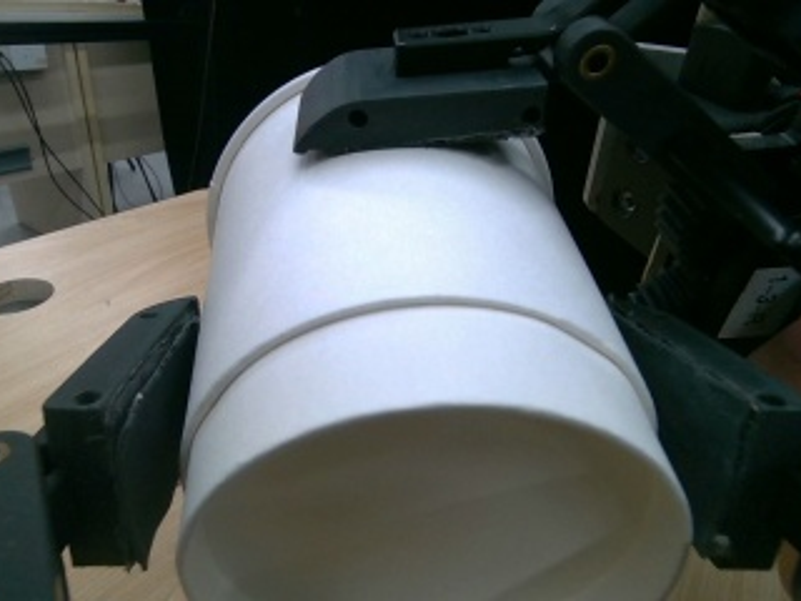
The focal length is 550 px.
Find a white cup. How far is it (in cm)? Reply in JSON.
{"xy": [424, 457], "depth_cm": 5.6}
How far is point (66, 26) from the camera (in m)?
1.08
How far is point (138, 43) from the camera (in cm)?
147.9
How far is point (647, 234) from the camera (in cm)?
14.8
